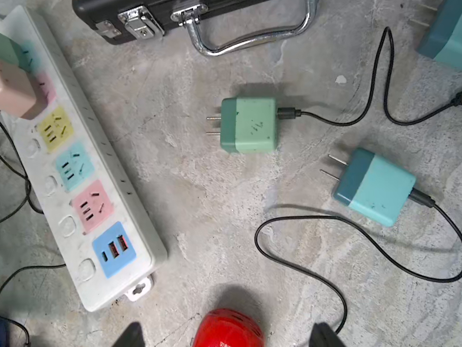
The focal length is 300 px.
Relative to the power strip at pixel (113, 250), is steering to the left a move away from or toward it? toward
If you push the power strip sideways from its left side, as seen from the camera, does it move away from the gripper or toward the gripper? toward the gripper
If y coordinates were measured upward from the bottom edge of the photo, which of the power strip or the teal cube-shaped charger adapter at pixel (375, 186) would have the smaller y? the power strip
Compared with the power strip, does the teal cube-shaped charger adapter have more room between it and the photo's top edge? no
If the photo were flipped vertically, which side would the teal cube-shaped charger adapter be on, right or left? right
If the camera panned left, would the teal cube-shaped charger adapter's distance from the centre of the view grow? yes
